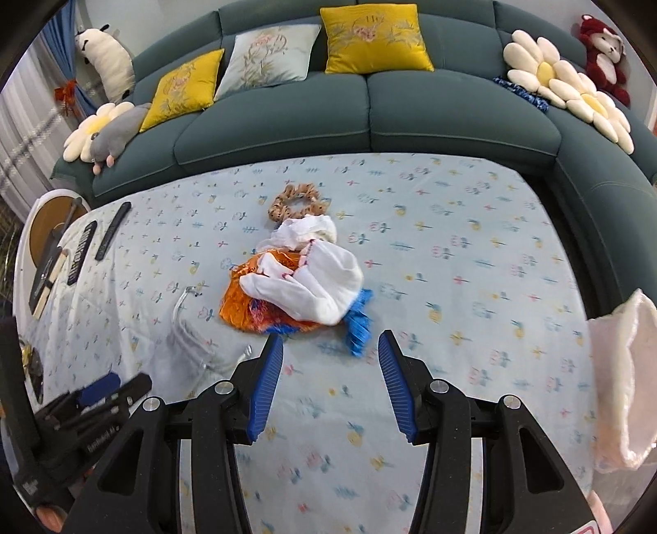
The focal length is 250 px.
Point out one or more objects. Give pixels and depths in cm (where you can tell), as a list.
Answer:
- pale pink bag (620, 386)
- orange wrapper (246, 302): 24.9 cm
- floral cloth (472, 255): 25.5 cm
- leopard scrunchie (296, 203): 32.6 cm
- blue scrap (358, 325): 21.9 cm
- teal sofa (370, 111): 62.6 cm

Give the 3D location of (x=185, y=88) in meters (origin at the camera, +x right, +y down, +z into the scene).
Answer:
(-0.658, -0.857, 0.780)

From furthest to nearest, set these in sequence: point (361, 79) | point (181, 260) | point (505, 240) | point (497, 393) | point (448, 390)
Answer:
point (361, 79) > point (181, 260) > point (505, 240) > point (497, 393) > point (448, 390)

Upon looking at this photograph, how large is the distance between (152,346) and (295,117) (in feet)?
2.310

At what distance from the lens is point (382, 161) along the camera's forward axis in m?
0.359

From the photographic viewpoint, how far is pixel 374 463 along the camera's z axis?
169 mm

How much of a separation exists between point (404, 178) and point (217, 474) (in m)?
0.371

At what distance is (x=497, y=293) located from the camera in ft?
0.749

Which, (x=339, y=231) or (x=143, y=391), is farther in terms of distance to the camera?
(x=339, y=231)

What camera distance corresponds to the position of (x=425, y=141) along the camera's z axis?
63.5 cm

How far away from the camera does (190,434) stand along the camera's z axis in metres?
0.065

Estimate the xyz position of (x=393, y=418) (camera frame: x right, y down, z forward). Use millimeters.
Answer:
(54, 120, 188)

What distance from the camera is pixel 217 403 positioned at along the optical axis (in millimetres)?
70

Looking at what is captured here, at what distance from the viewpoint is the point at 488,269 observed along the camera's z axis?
244 millimetres

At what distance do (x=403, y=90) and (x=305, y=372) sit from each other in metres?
0.825

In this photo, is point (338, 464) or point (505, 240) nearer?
point (338, 464)

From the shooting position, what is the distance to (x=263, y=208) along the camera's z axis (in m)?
0.340

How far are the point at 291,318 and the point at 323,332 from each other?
0.109 feet
